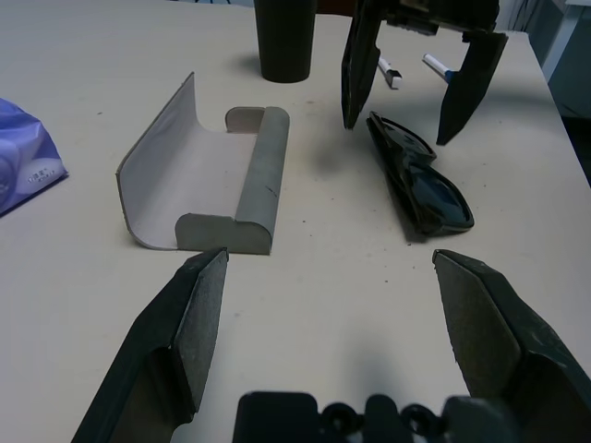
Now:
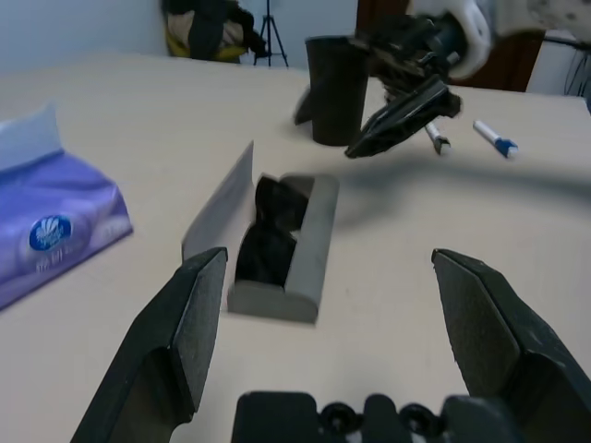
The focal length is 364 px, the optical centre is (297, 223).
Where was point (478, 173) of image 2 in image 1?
[429, 104]
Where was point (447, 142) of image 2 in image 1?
[398, 75]
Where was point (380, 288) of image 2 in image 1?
[335, 215]
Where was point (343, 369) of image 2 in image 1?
[301, 292]
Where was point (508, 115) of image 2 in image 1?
[457, 48]
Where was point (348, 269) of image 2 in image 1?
[302, 199]
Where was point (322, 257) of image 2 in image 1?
[274, 186]
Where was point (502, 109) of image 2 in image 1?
[452, 42]
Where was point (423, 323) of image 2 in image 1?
[377, 244]
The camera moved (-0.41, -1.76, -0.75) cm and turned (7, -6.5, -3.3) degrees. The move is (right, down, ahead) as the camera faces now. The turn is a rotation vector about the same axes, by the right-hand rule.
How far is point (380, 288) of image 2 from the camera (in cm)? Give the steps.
Match in image 1: (335, 215)
Lens distortion: small
Without the rotation = (335, 215) rotated by (-7, 6.5, 3.3) degrees = (377, 263)
Disparity in y = 263 - 288 = -25 px
Pixels from centre = 263 - 223 = 40 px
Depth = (focal length · move down - pixels from centre · move ahead) / disparity = (364 · (-1.76) - 40 · (-0.75)) / (-25) = (-640.64 - (-30)) / (-25) = -610.64 / (-25) = 24.4 cm
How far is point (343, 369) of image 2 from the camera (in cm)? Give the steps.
Match in image 1: (301, 292)
Lens distortion: small
Without the rotation = (301, 292) rotated by (-7, 6.5, 3.3) degrees = (338, 341)
Disparity in y = 341 - 369 = -28 px
Pixels from centre = 341 - 223 = 118 px
Depth = (focal length · move down - pixels from centre · move ahead) / disparity = (364 · (-1.76) - 118 · (-0.75)) / (-28) = (-640.64 - (-88.5)) / (-28) = -552.14 / (-28) = 19.7 cm
